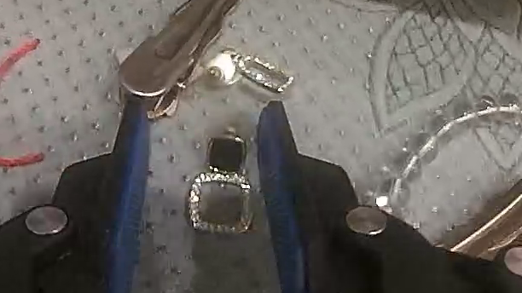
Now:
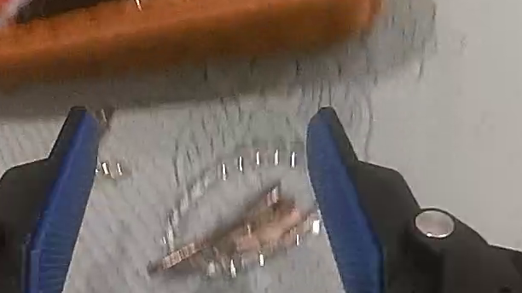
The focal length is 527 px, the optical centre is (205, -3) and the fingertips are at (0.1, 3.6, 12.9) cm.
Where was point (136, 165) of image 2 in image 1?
[296, 79]
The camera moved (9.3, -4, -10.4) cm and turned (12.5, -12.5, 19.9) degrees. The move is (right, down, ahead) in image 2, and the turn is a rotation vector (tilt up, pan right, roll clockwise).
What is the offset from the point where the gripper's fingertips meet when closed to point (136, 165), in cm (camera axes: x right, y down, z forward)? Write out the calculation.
Same point in image 1: (296, 79)
Lens distortion: small
Corrected for the turn = (296, 79) rotated by (-12.5, 12.5, -19.9) degrees = (476, 148)
Disparity in x = 476 - 136 = 340 px
Pixels from centre = 476 - 205 = 271 px
Depth = (focal length * move right - pixels from centre * move ahead) / disparity = (527 * 9.3 - 271 * (-10.4)) / 340 = (4901.1 - (-2818.4)) / 340 = 7719.5 / 340 = 22.7 cm
Right of the camera ~ -3.1 cm
Down from the camera ~ 7.6 cm
Offset = (right, down, depth) - fingertips = (-3.1, 7.6, 22.7) - (0.1, 3.6, 12.9) = (-3.2, 4.0, 9.8) cm
Between the fingers? no
